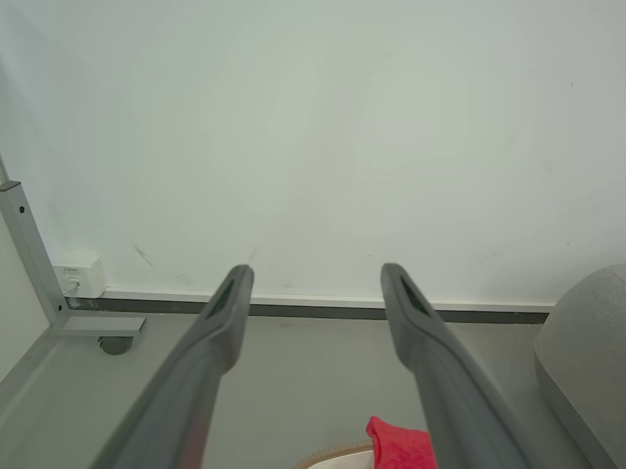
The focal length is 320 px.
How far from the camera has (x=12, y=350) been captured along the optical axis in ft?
1.76

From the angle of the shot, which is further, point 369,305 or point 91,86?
point 369,305

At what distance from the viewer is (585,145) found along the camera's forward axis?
658 mm

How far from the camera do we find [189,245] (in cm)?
73.7

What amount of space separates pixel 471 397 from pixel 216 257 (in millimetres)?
742

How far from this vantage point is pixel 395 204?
708 mm

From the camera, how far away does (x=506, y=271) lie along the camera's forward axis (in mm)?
802

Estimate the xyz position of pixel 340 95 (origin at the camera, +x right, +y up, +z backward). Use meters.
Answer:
(0.051, 0.261, -0.605)

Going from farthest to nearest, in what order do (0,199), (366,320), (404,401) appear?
(366,320), (404,401), (0,199)

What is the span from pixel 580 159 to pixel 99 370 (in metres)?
1.12

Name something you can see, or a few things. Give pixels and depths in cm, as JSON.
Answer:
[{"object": "clothing", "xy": [400, 442], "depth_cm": 41.6}]

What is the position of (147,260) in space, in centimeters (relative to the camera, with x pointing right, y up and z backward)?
(-39.6, -6.3, -75.1)

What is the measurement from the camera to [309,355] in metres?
0.74

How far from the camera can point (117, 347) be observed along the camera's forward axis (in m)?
0.68

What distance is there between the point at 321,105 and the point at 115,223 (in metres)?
0.52

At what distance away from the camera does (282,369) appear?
700mm

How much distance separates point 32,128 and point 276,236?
1.758 ft

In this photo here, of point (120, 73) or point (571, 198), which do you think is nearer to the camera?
point (120, 73)
